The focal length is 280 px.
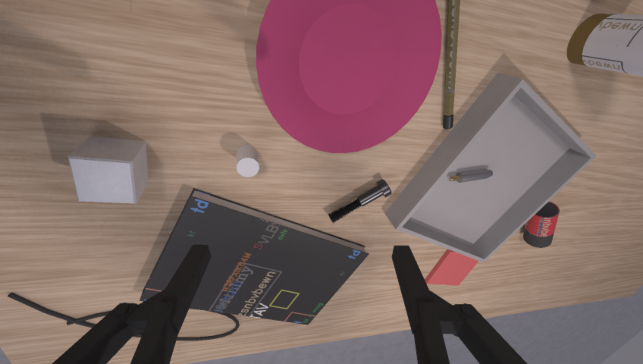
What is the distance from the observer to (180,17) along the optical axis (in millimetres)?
184

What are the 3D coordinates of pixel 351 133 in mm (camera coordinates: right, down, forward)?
(26, -42, 246)

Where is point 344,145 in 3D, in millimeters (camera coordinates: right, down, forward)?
(20, -32, 248)

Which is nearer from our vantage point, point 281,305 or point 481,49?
point 481,49

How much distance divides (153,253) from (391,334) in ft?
6.430

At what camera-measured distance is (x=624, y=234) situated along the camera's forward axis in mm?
494

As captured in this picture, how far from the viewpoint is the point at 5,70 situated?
17.7 cm

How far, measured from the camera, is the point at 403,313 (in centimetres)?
45.4

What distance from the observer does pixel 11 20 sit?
0.165 m

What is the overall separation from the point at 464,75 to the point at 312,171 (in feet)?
0.538

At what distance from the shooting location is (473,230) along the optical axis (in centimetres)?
37.7

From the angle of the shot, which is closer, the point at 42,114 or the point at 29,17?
the point at 29,17

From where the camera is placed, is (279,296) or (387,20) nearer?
(387,20)

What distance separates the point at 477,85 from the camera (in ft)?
0.866

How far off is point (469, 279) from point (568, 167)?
0.216m

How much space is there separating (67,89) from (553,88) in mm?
422

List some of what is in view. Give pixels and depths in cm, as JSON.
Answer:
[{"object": "plate", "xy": [346, 67], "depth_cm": 22.2}, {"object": "book", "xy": [255, 261], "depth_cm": 29.6}, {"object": "bolt", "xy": [362, 200], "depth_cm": 28.7}, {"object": "cube", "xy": [109, 170], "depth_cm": 18.9}, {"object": "plug", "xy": [472, 175], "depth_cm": 30.7}, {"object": "cap", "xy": [247, 161], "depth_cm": 22.2}]

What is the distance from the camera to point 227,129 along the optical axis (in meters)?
0.229
